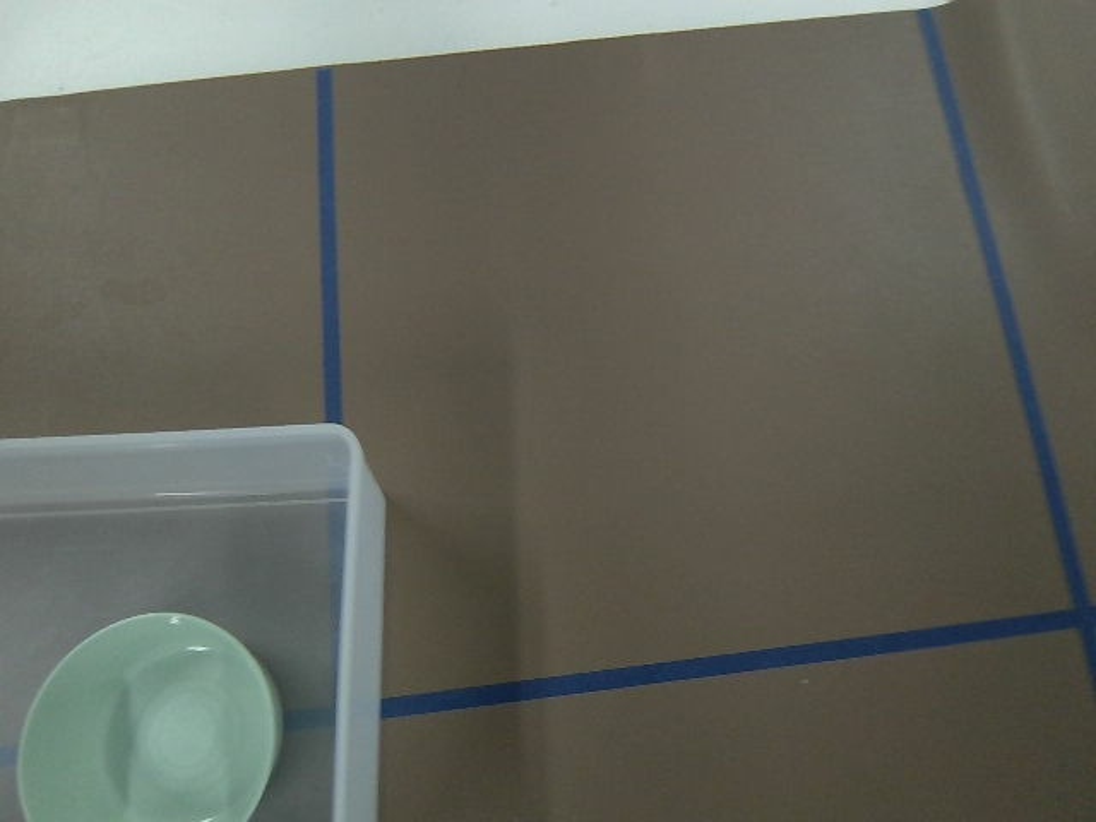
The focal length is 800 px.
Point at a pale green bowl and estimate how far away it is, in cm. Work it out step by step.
Position in the image: (154, 726)
Edges: (28, 717), (279, 717)
Size in pixels = 279 - 28 = 251 px
True size ≈ 12.0 cm
Distance = focal length * true size / size in pixels = 800 * 12.0 / 251 = 38.2 cm
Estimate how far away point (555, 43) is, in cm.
52.7
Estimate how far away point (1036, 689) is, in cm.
41.7
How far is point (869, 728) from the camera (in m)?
0.412
